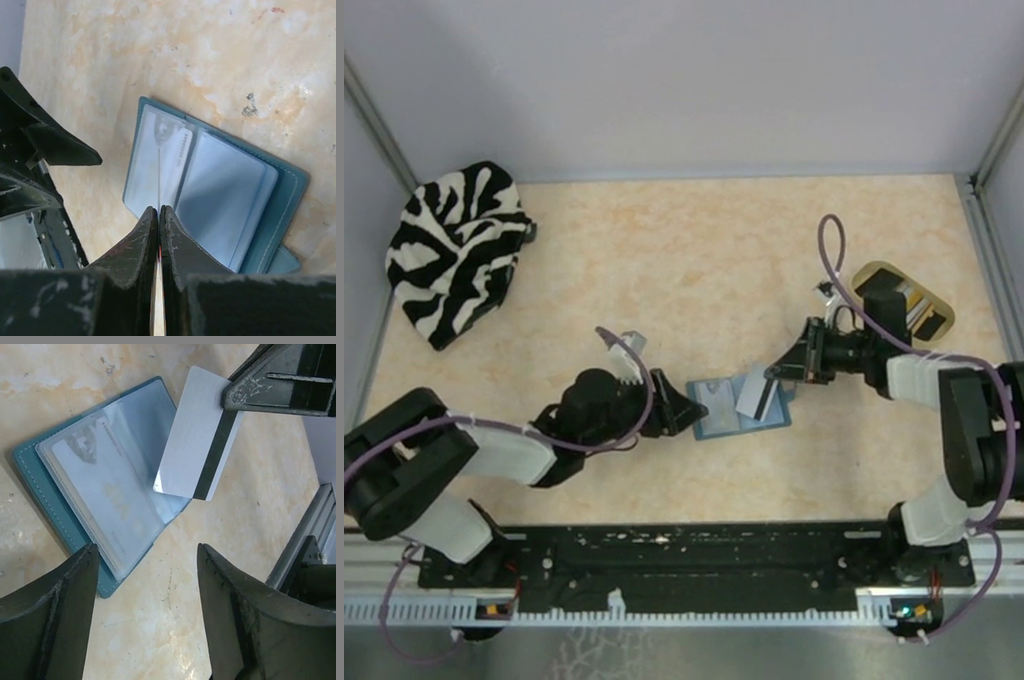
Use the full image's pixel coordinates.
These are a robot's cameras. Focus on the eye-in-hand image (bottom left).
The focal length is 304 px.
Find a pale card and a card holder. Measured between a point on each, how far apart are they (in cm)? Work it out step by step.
Pale card: at (192, 438), depth ≈ 20.8 cm
Card holder: at (29, 464), depth ≈ 15.9 cm
Gap in the image plane ≈ 9.7 cm
Depth gap = 20.8 − 15.9 = 4.9 cm
Total distance = √(gap in the image plane² + depth gap²) = √(9.7² + 4.9²) = 10.9 cm
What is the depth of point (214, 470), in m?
0.224
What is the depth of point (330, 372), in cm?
20.7
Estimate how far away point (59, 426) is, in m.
0.177
